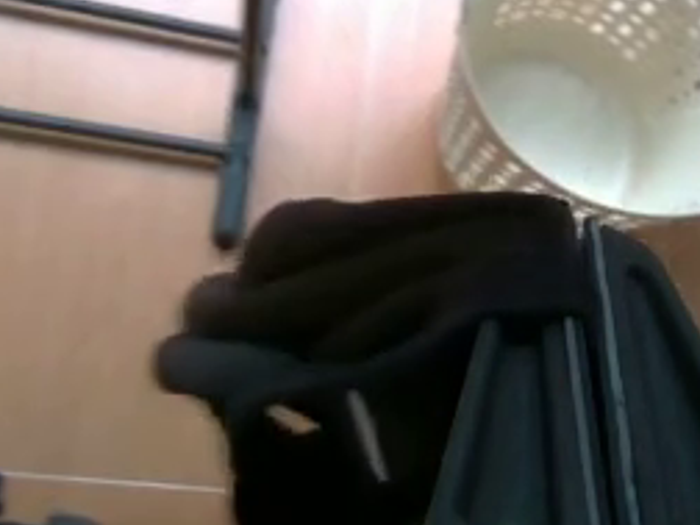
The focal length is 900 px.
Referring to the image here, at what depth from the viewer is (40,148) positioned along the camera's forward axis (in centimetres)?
126.7

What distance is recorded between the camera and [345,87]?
1.336m

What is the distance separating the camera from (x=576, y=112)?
53.66 inches

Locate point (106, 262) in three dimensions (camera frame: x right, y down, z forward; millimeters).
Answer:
(-312, 2, 1253)

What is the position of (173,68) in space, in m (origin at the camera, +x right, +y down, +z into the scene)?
(-0.236, -0.267, 1.308)

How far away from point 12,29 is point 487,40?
64.1cm

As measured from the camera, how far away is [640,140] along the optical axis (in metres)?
1.340

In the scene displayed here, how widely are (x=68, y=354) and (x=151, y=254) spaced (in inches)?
6.50

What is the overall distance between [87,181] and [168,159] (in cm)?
10.6

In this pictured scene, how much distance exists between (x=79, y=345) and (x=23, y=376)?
0.074 metres

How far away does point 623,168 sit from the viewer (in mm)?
1347

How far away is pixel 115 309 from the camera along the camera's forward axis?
124.4 centimetres

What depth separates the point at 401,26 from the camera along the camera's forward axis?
136.5 cm

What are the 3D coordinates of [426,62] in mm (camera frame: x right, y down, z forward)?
(117, -299, 1361)

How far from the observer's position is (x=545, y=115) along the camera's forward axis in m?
1.358

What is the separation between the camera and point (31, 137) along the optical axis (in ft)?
4.165
